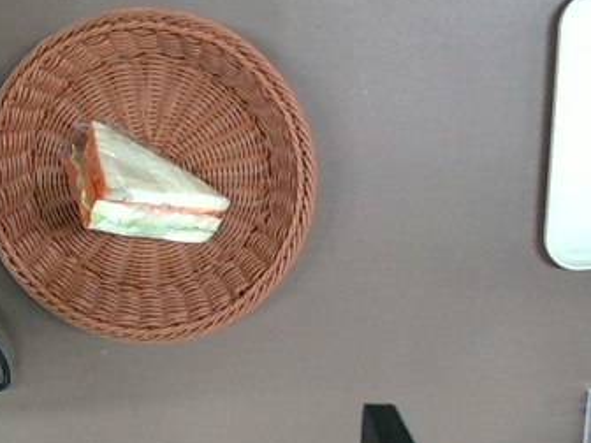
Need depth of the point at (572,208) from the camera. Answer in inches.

27.3

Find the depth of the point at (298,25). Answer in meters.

0.620

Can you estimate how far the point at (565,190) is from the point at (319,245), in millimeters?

243

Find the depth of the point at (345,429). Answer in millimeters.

722

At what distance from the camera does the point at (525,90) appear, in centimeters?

66.3

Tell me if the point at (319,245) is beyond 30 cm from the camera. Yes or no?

yes

